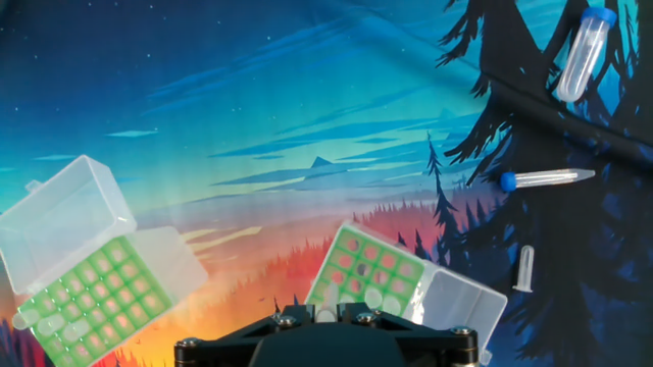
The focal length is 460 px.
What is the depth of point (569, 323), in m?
0.55
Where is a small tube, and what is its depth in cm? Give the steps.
Position in the image: (523, 270)
Opposite edges: (522, 291), (524, 246)
Size in the image = √((524 − 522)² + (291 − 246)²) = 45 px
Real size ≈ 5.3 cm
Distance from the camera = focal length × real size / size in the image = 460 × 5.3 / 45 = 54.2 cm
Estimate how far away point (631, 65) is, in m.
0.54
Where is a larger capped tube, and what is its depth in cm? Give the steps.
Position in the image: (576, 41)
Opposite edges: (570, 48), (597, 60)
Size in the image = √((597 − 570)² + (60 − 48)²) = 30 px
Real size ≈ 3.2 cm
Distance from the camera = focal length × real size / size in the image = 460 × 3.2 / 30 = 49.1 cm
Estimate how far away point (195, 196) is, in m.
0.56
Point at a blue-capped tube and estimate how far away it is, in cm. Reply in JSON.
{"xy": [546, 178], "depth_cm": 53.7}
